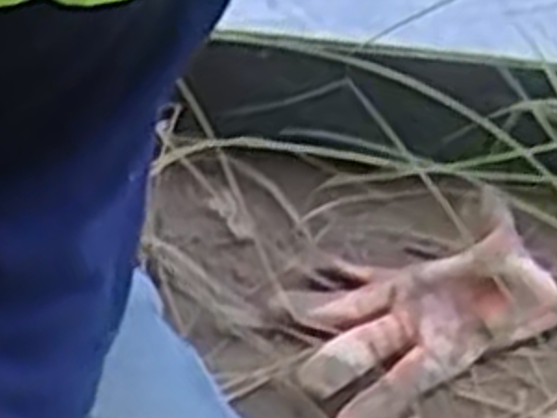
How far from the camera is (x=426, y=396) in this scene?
2.556 ft

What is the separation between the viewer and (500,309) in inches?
31.27

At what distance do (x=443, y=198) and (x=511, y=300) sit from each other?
0.268 ft

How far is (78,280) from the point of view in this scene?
1.252 ft

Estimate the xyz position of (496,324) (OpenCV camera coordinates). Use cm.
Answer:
(13.0, 6.8, 80.6)

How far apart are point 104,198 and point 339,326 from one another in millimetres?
444

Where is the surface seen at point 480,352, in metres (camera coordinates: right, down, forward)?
(0.118, 0.083, 0.792)

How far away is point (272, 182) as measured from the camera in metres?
0.870

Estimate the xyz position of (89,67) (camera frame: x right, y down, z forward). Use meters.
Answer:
(-0.048, -0.036, 0.335)

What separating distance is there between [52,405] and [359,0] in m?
0.517

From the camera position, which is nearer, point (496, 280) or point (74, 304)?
point (74, 304)

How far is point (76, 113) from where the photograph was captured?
0.349 meters

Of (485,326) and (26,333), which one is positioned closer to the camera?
(26,333)

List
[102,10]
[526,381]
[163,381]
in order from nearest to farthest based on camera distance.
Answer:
[102,10]
[163,381]
[526,381]

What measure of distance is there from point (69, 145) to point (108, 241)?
0.038 meters

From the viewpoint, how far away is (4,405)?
0.374 metres

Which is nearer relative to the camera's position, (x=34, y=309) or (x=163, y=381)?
(x=34, y=309)

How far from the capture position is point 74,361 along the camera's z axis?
1.279 ft

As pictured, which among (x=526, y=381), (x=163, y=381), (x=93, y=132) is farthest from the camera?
(x=526, y=381)

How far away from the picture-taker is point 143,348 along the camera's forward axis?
47.0 cm

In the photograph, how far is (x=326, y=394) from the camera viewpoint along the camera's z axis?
0.776m

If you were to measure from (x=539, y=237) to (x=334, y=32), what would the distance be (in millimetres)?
180

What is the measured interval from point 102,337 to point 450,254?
1.517 ft
